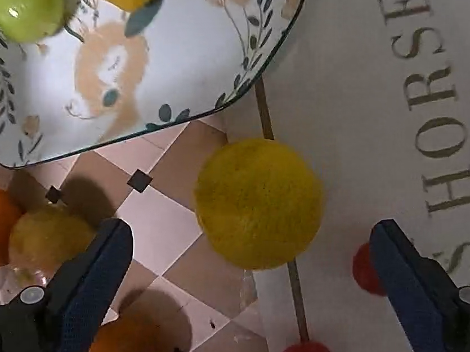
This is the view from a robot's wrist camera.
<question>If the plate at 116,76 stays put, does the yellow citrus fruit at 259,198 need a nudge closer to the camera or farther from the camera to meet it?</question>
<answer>Farther</answer>
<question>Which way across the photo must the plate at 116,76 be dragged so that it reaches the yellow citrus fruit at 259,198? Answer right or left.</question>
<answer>Right</answer>
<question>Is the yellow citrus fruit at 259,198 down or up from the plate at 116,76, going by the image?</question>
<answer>Down</answer>
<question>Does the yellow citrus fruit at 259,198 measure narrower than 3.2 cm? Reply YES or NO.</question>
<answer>NO</answer>
